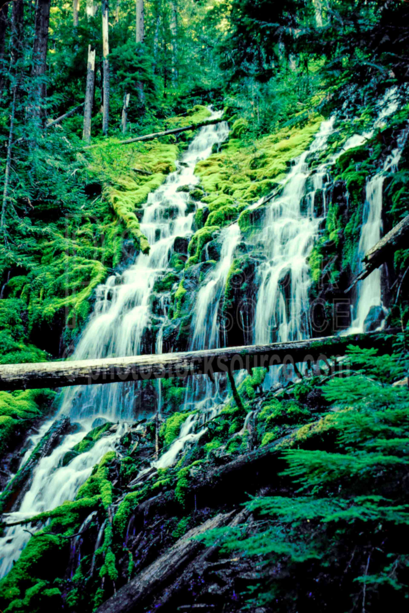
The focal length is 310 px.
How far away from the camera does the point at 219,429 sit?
165 inches

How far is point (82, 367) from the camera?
13.0 ft

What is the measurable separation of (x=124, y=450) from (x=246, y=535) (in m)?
3.35

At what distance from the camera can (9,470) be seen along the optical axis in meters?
5.52

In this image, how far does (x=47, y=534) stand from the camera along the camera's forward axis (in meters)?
3.31

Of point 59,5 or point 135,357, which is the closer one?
point 135,357

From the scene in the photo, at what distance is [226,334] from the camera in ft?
24.8

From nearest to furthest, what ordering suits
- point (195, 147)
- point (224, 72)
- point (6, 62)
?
point (224, 72)
point (6, 62)
point (195, 147)

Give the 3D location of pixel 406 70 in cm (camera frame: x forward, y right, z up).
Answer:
(385, 248, 290)

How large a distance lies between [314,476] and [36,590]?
10.1 feet

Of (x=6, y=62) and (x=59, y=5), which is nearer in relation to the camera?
(x=6, y=62)

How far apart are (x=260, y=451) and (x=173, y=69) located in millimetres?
29505

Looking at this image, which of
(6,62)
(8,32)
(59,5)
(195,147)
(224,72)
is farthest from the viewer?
(59,5)

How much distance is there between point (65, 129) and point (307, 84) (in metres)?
12.9

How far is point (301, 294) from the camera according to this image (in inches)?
278

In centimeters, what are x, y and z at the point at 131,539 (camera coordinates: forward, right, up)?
(290, -68, -216)

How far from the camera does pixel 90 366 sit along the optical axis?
397 centimetres

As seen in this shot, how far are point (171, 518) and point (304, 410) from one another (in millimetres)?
1796

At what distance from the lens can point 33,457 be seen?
5578mm

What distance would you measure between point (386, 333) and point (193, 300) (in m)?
4.74

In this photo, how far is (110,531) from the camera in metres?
3.02

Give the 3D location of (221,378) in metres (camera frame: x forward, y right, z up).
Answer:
(7.07, 0.38, -1.64)

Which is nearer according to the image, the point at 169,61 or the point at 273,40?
the point at 273,40
